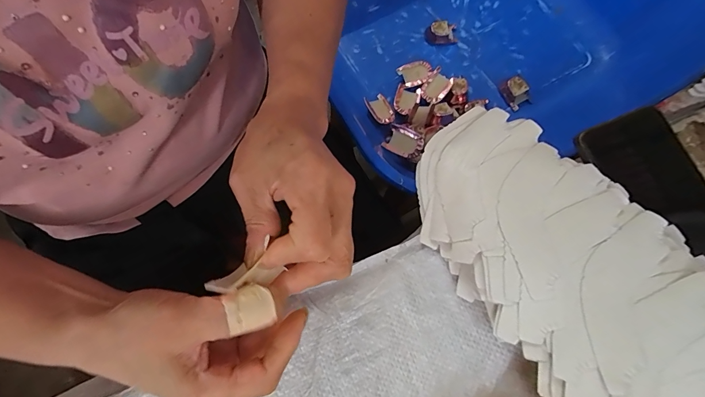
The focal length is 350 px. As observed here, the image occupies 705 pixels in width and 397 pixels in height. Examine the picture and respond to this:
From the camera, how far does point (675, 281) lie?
0.787 feet

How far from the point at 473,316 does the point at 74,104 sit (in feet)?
0.97

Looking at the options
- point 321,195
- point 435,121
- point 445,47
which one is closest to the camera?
point 321,195

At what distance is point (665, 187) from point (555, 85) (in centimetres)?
33.8

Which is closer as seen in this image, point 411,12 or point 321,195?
point 321,195

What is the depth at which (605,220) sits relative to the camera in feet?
0.82

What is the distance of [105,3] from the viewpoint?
176 millimetres

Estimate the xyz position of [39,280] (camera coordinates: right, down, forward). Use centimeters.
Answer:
(-19.5, 5.1, 20.7)

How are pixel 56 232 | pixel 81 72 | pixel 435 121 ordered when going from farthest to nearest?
pixel 435 121
pixel 56 232
pixel 81 72

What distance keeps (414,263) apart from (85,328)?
0.687ft

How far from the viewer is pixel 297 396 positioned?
24.1 centimetres

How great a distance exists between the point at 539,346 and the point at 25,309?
309mm

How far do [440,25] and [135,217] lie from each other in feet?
1.85

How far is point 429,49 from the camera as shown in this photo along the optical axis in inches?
24.54

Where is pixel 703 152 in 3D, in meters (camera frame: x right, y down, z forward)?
(0.296, -0.040, 0.316)

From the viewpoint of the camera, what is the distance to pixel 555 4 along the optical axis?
0.64 metres

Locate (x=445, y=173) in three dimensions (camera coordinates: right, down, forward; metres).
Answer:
(0.073, -0.020, 0.283)

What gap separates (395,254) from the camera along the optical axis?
275 mm

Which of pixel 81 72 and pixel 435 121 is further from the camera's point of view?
pixel 435 121

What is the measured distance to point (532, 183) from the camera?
264 mm

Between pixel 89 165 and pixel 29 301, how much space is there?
3.66 inches

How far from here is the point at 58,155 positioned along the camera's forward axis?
20.6cm

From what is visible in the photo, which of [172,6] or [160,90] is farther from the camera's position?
[160,90]
